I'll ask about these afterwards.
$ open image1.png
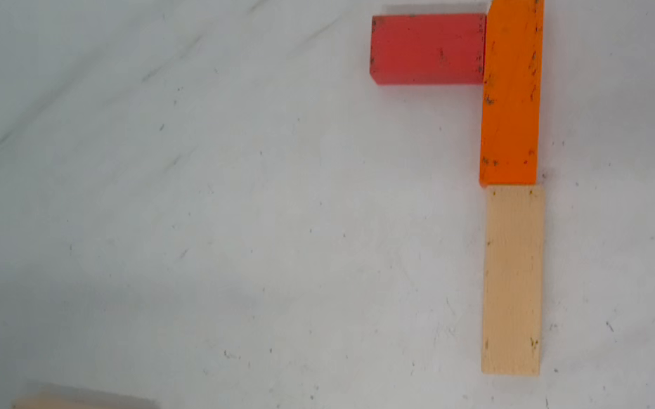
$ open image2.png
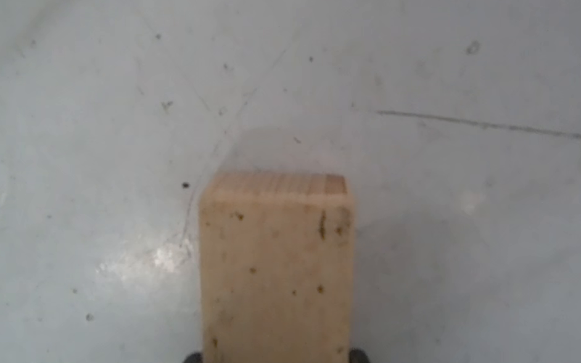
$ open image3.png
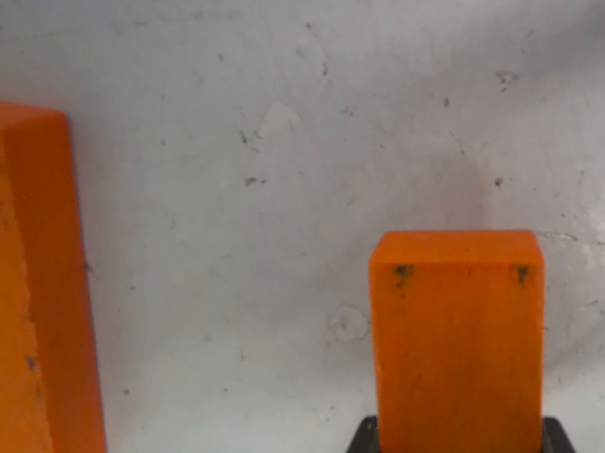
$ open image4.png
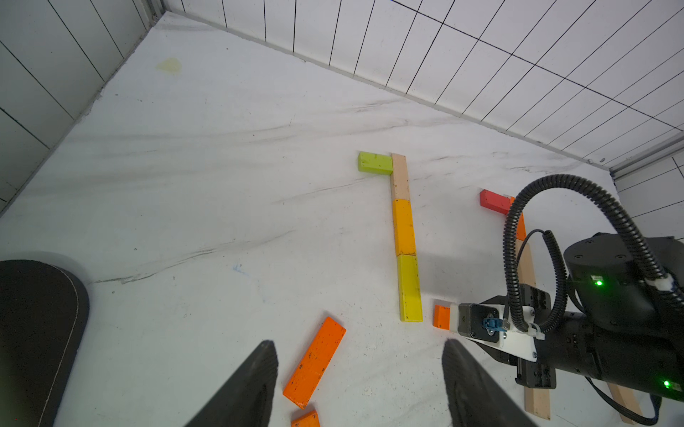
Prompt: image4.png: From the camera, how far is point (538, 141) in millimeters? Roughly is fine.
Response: 629

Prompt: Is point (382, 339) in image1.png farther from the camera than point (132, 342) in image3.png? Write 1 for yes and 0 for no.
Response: 1

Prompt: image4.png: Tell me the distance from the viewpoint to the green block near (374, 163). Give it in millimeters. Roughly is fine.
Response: 415

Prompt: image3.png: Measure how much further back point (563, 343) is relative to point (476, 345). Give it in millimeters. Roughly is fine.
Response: 25

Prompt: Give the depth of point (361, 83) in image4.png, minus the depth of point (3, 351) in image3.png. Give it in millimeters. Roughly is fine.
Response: 372

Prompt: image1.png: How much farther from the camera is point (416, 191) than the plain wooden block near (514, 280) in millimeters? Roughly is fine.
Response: 41

